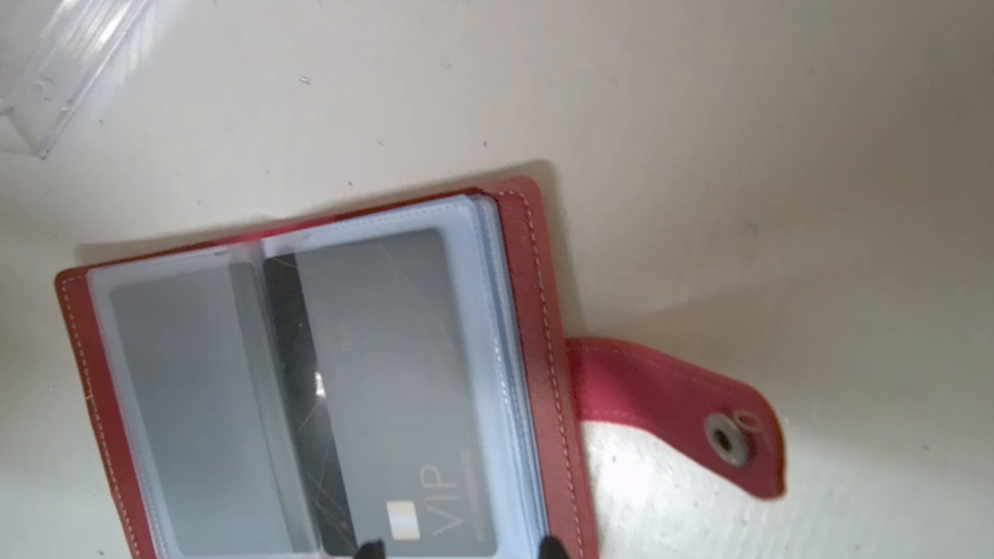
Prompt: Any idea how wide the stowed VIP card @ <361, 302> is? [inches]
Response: 2.1 inches.

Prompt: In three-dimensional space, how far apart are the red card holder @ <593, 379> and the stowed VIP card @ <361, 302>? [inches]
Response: 2.5 inches.

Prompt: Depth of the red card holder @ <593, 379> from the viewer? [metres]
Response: 0.139 metres.

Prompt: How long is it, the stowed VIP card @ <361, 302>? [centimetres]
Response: 8.6 centimetres.

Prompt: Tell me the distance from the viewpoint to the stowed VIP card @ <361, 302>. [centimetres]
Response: 14.8 centimetres.

